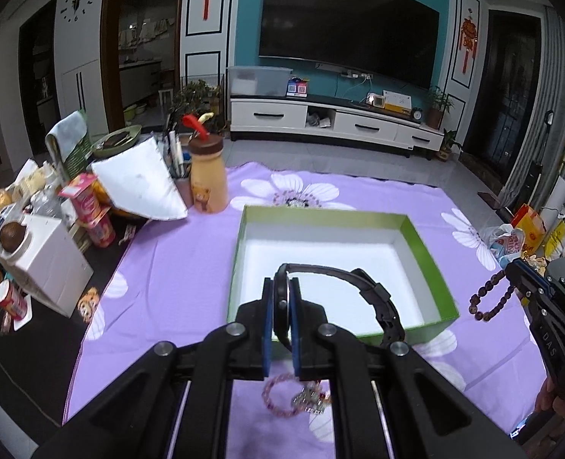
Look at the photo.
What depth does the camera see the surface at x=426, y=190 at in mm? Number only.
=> 597
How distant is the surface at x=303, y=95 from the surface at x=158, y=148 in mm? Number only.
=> 1619
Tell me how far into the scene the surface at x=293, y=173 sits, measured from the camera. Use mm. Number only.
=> 577
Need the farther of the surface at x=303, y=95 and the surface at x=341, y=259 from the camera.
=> surface at x=303, y=95
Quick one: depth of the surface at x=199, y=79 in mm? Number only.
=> 1641
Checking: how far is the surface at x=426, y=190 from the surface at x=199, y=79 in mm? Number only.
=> 1966
